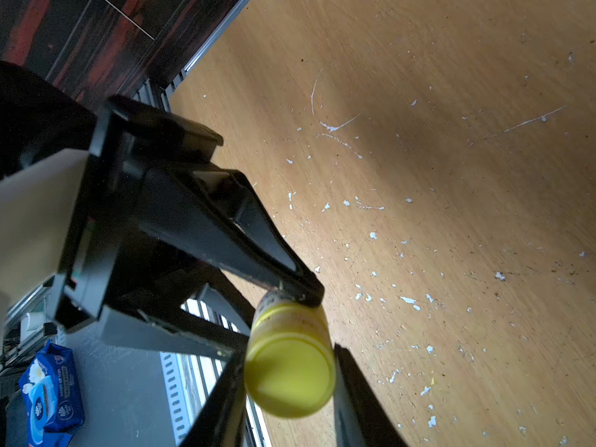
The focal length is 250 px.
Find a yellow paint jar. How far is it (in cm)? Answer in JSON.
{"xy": [290, 370], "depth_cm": 8.1}
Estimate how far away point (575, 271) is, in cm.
20.3
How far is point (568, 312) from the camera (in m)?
0.20
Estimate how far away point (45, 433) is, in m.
0.51
